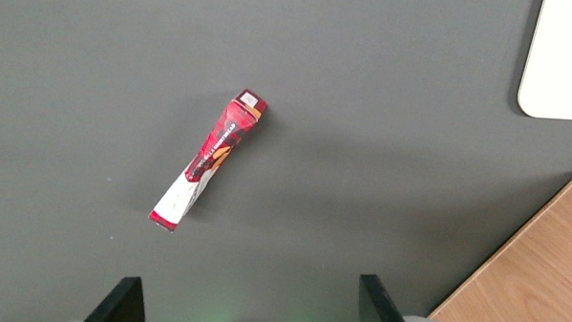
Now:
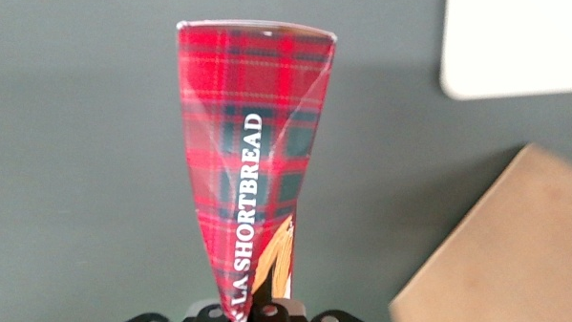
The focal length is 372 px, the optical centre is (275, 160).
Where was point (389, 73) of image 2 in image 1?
[470, 83]
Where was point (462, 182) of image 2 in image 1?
[517, 200]
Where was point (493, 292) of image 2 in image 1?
[558, 304]
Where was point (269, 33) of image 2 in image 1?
moved
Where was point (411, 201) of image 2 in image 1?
[466, 212]
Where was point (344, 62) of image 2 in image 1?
[431, 67]
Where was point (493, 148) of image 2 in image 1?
[552, 170]
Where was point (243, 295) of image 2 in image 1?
moved
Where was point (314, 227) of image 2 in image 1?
[367, 228]
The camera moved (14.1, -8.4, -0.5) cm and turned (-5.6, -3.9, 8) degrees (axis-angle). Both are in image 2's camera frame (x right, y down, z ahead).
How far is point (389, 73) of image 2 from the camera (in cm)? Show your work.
Same point in image 1: (470, 83)
Lens distortion: small
Without the rotation = (470, 83) rotated by (5.6, 3.9, -8) degrees = (494, 10)
Shift in x = 494 - 389 = 105 px
Pixels from centre = 494 - 275 = 219 px
Depth = (focal length * move right - pixels from centre * move ahead) / shift = (372 * 14.1 - 219 * (-0.5)) / 105 = (5245.2 - (-109.5)) / 105 = 5354.7 / 105 = 51.0 cm
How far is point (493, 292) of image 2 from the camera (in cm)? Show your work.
Same point in image 1: (558, 304)
Lens distortion: small
Without the rotation = (558, 304) rotated by (5.6, 3.9, -8) degrees = (607, 228)
Shift in x = 607 - 493 = 114 px
Pixels from centre = 607 - 275 = 332 px
Depth = (focal length * move right - pixels from centre * move ahead) / shift = (372 * 14.1 - 332 * (-0.5)) / 114 = (5245.2 - (-166)) / 114 = 5411.2 / 114 = 47.5 cm
